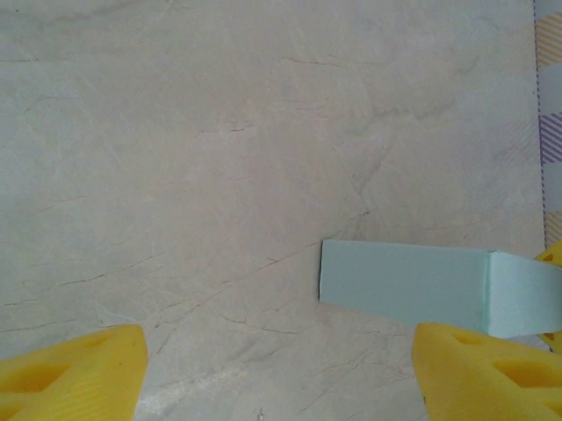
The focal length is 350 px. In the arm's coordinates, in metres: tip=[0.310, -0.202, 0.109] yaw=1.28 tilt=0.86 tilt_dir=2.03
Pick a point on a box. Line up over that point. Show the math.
Box: at (404, 282)
Spot straight below the gripper: (152, 300)
Gap right in the picture ≈ 0.110 m
Gap up in the picture ≈ 0.005 m
Picture right, in the arm's axes = (cos(yaw), sin(yaw)) = (cos(1.28), sin(1.28)) = (0.287, 0.958)
Picture up, in the arm's axes = (-sin(yaw), cos(yaw)) = (-0.958, 0.287)
Move = gap right · picture right + gap up · picture up = 0.110 · (0.287, 0.958) + 0.005 · (-0.958, 0.287) = (0.027, 0.107) m
New position = tip + move = (0.310, -0.202) + (0.027, 0.107) = (0.337, -0.095) m
Distance to move = √(0.027² + 0.107²) = 0.110 m
Lined up before moving (within 0.02 m)? 0.110 ≥ 0.02, so no
